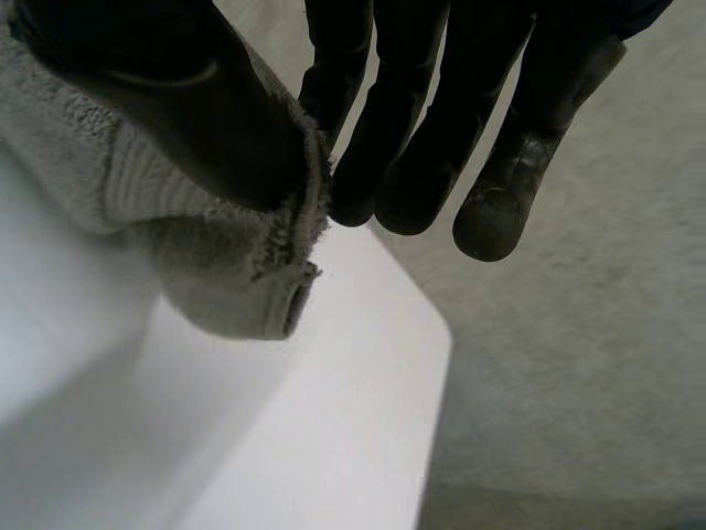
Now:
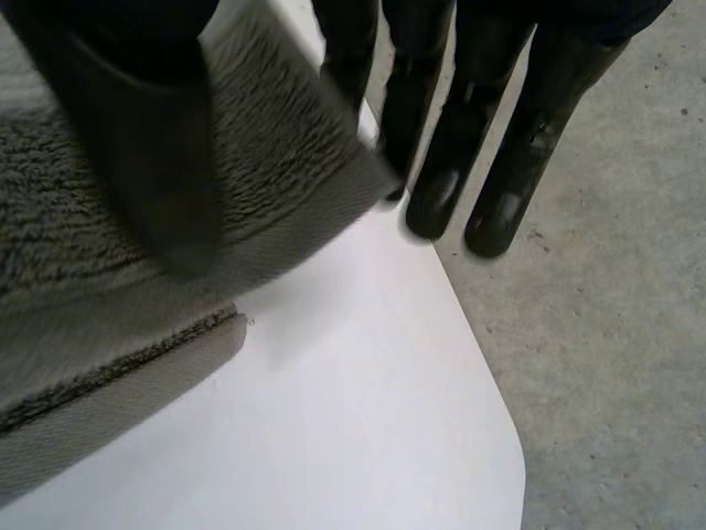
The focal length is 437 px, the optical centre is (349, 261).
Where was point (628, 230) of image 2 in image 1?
[467, 176]
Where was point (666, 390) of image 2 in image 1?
[516, 265]
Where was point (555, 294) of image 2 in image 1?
[439, 225]
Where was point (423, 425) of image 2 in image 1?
[366, 314]
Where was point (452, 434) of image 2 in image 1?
[388, 318]
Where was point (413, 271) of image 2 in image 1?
[346, 234]
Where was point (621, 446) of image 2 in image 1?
[503, 307]
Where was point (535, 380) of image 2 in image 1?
[444, 282]
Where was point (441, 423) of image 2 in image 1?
[379, 313]
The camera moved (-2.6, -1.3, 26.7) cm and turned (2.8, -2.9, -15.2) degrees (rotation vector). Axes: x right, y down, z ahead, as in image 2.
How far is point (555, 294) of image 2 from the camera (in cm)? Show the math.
Match in image 1: (439, 225)
Lens distortion: small
Corrected for the turn = (439, 225) rotated by (-2.8, 2.9, 15.2) degrees = (465, 274)
Shift in x = 465 − 555 = -90 px
Pixels from centre = 465 − 349 = 116 px
Depth = (focal length × move right − pixels from centre × move ahead) ÷ shift = (437 × (-2.6) − 116 × 26.7) ÷ (-90) = (-1136.2 − 3097.2) ÷ (-90) = -4233.4 ÷ (-90) = 47.0 cm
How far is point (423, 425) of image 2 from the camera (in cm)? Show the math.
Match in image 1: (366, 314)
Lens distortion: small
Corrected for the turn = (366, 314) rotated by (-2.8, 2.9, 15.2) degrees = (371, 341)
Shift in y = 341 − 425 = -84 px
Pixels from centre = 341 − 261 = 80 px
Depth = (focal length × move down − pixels from centre × move ahead) ÷ shift = (437 × (-1.3) − 80 × 26.7) ÷ (-84) = (-568.1 − 2136) ÷ (-84) = -2704.1 ÷ (-84) = 32.2 cm
